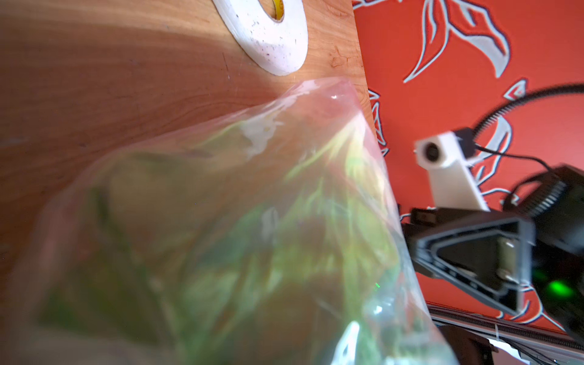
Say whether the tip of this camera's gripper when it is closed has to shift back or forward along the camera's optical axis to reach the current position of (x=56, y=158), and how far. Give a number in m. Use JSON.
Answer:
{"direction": "back", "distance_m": 0.017}

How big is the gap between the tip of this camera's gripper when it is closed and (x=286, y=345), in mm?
32

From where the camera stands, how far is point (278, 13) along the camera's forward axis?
0.640ft

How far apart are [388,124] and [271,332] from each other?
0.565 m

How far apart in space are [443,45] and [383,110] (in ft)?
0.547

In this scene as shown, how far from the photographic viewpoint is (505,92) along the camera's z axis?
40.8 centimetres

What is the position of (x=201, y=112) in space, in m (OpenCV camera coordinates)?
(-0.059, -0.038, 0.128)

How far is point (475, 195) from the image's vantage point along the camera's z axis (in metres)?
0.181

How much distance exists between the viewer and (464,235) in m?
0.162

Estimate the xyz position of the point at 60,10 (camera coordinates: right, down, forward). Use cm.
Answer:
(-9.5, -6.2, 8.2)

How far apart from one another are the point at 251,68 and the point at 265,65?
0.015 metres

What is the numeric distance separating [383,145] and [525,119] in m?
0.268

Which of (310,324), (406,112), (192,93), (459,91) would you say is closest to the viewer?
(310,324)

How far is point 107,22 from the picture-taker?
0.308ft

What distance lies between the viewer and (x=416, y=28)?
0.444 meters

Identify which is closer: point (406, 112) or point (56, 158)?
point (56, 158)

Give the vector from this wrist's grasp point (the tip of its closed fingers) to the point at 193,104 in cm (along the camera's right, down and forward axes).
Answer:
(-6.2, -9.1, 2.9)

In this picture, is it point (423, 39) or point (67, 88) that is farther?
point (423, 39)

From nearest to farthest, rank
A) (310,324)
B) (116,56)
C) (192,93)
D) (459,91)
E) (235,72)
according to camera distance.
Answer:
1. (310,324)
2. (116,56)
3. (192,93)
4. (235,72)
5. (459,91)

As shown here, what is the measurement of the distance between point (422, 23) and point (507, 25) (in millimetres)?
142

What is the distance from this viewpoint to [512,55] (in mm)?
386

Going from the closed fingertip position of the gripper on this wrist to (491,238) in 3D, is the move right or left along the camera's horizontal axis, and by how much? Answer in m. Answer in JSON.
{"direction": "right", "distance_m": 0.152}

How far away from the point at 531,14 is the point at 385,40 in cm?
24.0

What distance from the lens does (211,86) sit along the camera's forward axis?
0.135m

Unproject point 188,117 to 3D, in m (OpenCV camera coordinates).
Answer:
(-0.063, -0.032, 0.121)

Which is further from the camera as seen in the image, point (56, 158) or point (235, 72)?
point (235, 72)

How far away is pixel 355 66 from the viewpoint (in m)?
0.391
